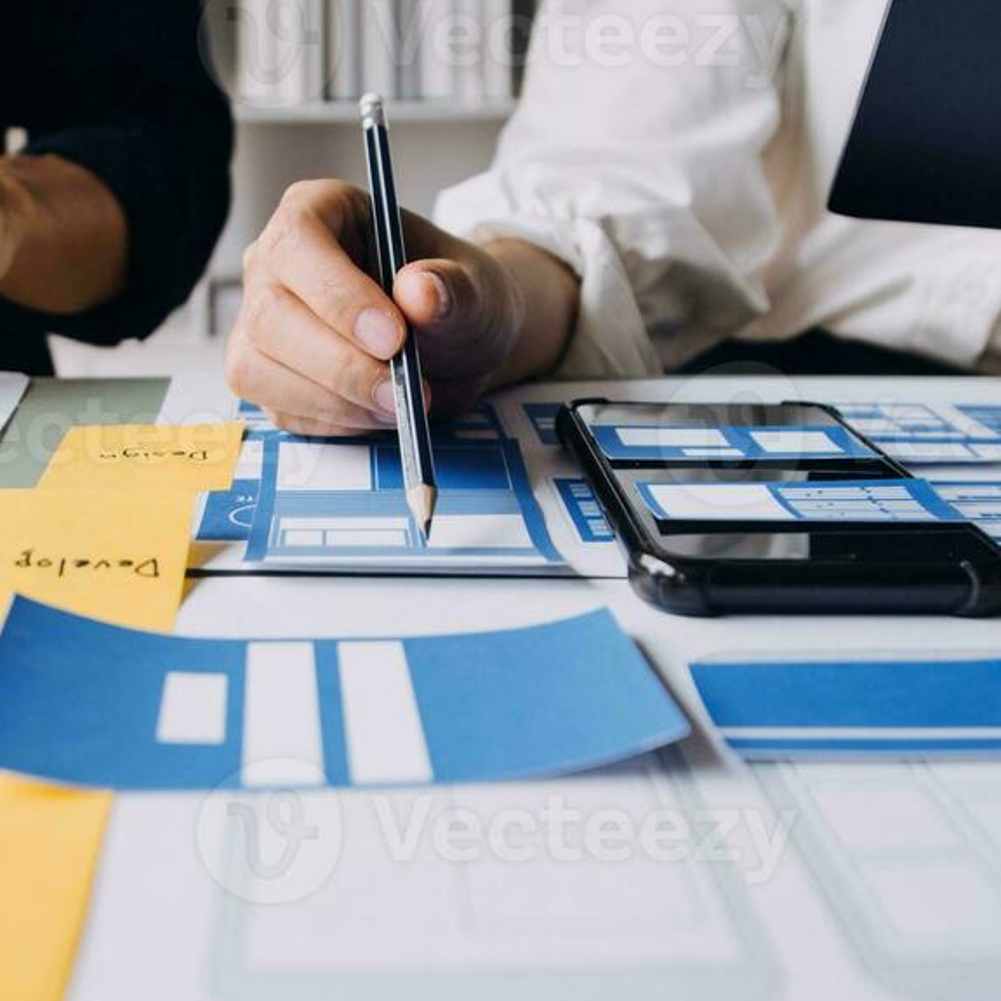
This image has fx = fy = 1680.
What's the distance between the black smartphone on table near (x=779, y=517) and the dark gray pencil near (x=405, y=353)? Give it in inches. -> 3.5
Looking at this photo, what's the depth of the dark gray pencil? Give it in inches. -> 14.4
